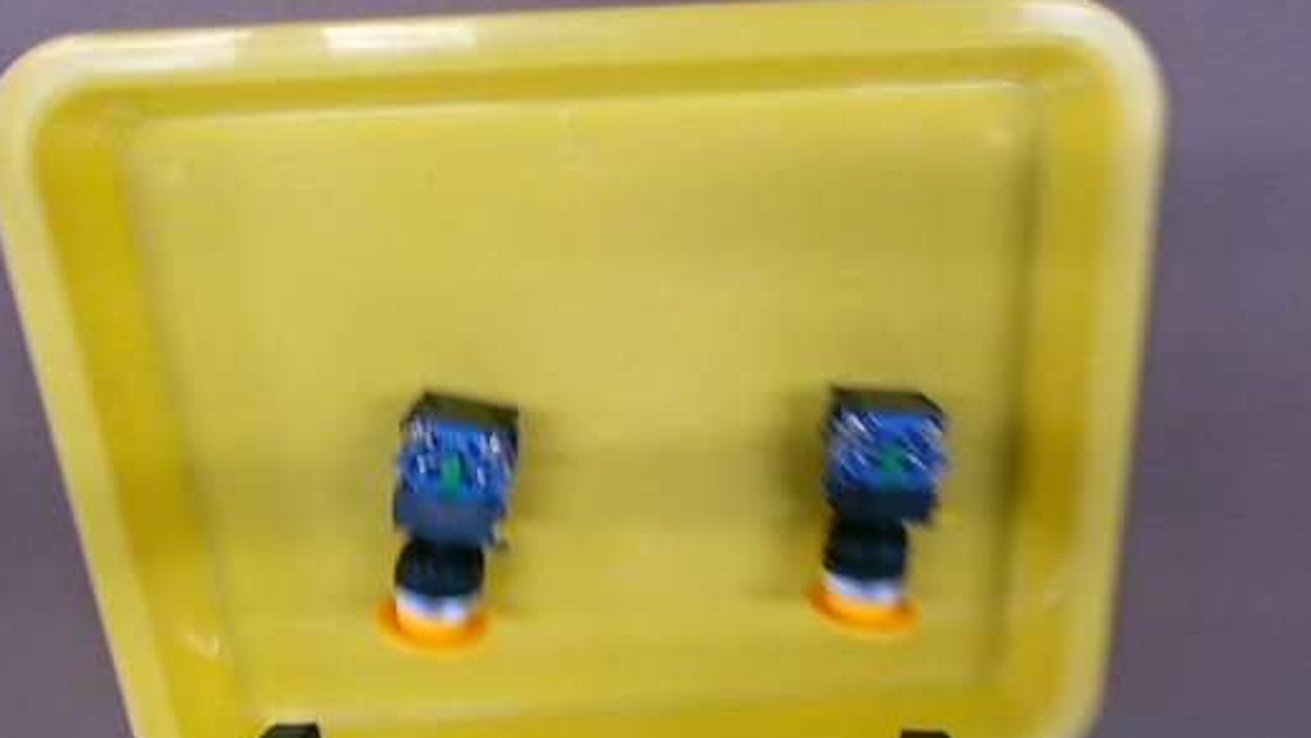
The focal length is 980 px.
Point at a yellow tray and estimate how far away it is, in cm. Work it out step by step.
Pixel: (642, 226)
Endpoints: (53, 434), (1133, 387)
Size in pixels = √((1133 − 53)² + (434 − 387)²) = 1081 px
Actual size ≈ 33.6 cm
Depth = focal length × actual size ÷ size in pixels = 980 × 33.6 ÷ 1081 = 30.5 cm
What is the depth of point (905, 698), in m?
0.369
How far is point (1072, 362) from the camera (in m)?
0.316
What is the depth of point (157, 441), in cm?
31.9
